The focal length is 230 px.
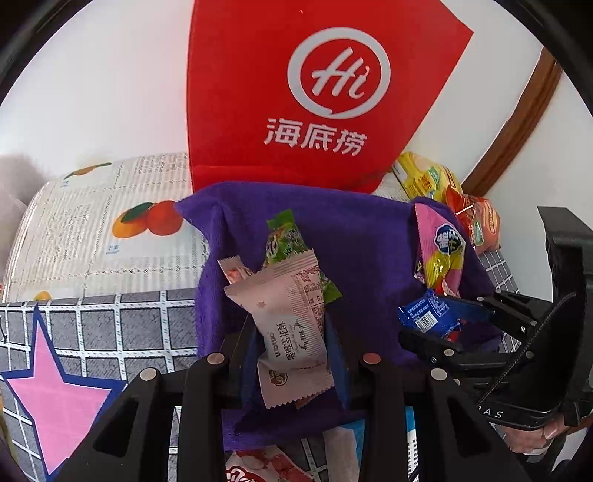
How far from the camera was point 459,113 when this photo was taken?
296 mm

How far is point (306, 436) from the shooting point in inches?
4.34

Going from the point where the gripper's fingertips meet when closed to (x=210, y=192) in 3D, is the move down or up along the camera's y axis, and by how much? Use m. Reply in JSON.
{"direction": "up", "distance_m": 0.092}

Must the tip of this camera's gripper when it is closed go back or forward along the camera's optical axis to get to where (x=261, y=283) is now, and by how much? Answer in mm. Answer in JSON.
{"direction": "back", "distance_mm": 20}

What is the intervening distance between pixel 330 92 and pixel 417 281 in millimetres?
218

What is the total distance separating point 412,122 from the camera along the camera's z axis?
0.585 feet

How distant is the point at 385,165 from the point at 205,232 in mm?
207

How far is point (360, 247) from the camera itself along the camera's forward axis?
0.785 ft

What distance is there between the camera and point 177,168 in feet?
0.808

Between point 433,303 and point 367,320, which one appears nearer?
point 433,303

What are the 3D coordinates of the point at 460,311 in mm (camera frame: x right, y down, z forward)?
(149, 47, 158)

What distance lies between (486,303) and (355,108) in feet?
0.665

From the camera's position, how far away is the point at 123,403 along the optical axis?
0.150 ft

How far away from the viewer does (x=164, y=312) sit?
157 millimetres

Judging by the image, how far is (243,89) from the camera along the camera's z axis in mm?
130

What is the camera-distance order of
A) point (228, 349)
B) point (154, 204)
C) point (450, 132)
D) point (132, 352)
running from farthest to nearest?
1. point (450, 132)
2. point (154, 204)
3. point (132, 352)
4. point (228, 349)

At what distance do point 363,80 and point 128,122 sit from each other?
275 millimetres

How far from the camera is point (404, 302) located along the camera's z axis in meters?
0.219

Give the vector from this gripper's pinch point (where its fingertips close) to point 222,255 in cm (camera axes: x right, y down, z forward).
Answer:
(-5.2, -3.7, 3.2)

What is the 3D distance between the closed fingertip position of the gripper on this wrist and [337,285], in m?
0.090

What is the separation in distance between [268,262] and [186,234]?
0.096 metres

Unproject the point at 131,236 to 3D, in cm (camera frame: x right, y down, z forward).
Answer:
(-16.0, -2.1, 18.4)

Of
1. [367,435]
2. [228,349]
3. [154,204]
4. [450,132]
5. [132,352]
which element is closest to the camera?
[367,435]

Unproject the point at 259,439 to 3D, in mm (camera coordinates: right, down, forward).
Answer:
(-19, 107, 102)

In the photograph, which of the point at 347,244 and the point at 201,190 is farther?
the point at 347,244

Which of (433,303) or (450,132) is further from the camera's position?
(450,132)

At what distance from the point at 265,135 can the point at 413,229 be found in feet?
0.716
